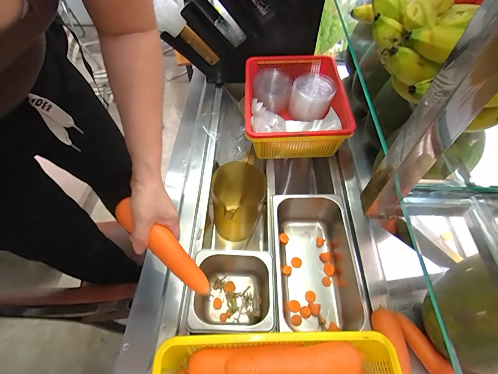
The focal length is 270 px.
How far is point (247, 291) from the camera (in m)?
0.549
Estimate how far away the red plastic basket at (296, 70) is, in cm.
79.5
